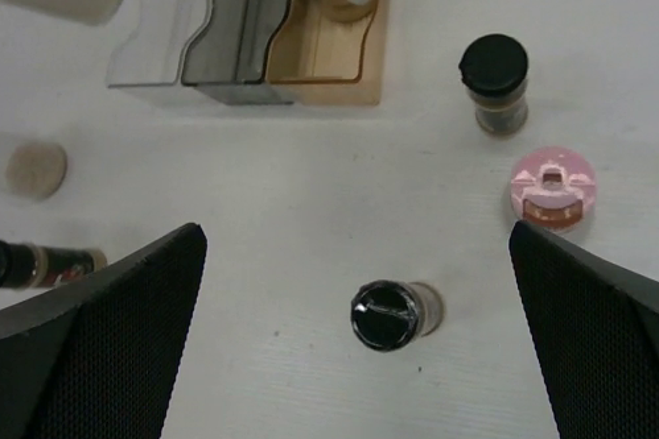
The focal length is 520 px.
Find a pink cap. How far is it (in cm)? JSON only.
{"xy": [554, 179], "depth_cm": 28.8}
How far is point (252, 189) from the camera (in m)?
0.466
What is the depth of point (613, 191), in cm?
37.6
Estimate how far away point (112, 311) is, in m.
0.094
